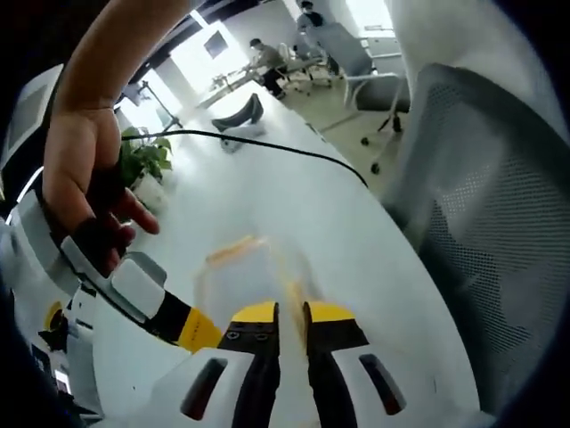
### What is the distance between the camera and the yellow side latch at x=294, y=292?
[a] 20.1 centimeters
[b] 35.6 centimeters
a

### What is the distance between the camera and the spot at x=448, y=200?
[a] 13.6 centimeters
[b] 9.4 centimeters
a

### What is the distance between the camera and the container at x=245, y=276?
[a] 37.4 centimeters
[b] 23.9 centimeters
b

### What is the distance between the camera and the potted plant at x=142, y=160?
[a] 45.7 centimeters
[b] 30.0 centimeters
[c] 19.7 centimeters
a

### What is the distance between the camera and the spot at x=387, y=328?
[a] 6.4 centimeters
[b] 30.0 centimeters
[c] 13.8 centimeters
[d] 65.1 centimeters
c

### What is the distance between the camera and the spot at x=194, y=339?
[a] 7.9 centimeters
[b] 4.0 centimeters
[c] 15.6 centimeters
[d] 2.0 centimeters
a

